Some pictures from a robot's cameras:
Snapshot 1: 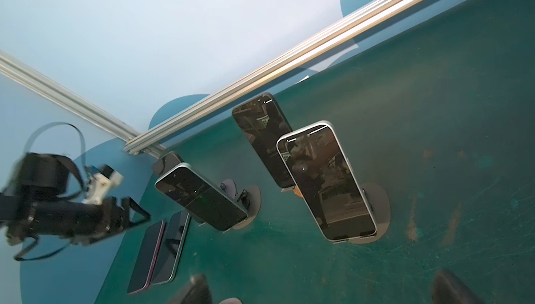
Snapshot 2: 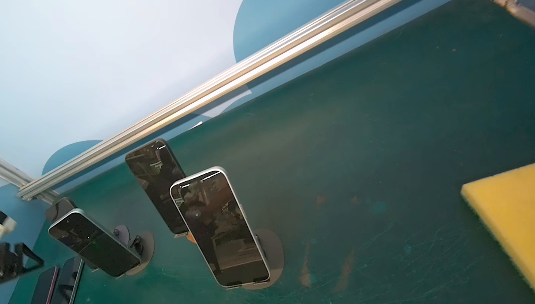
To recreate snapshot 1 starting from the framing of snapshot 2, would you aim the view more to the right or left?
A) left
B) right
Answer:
A) left
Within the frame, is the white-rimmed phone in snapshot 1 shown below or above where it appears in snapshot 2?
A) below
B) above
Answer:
B) above
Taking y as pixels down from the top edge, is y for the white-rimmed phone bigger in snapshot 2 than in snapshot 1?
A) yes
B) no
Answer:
A) yes
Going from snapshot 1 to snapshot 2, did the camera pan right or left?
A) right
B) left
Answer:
A) right
